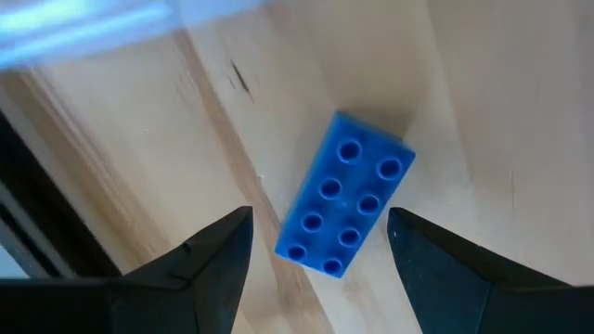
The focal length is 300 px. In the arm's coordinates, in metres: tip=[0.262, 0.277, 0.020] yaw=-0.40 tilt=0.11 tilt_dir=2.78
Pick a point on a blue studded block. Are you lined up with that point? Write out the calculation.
Blue studded block: at (345, 206)
Spot straight below the gripper: (327, 208)
Error right in the picture ≈ 0.007 m
Error up in the picture ≈ 0.001 m
Picture right, in the arm's axes = (cos(yaw), sin(yaw)) = (cos(-0.40), sin(-0.40)) = (0.921, -0.389)
Picture up, in the arm's axes = (-sin(yaw), cos(yaw)) = (0.389, 0.921)
Move = error right * picture right + error up * picture up = 0.007 * (0.921, -0.389) + 0.001 * (0.389, 0.921) = (0.007, -0.002) m
New position = tip + move = (0.262, 0.277) + (0.007, -0.002) = (0.269, 0.275) m
Length of the move = sqrt(0.007^2 + (-0.002)^2) = 0.007 m
Lined up (within 0.02 m)? 0.007 < 0.02, so yes
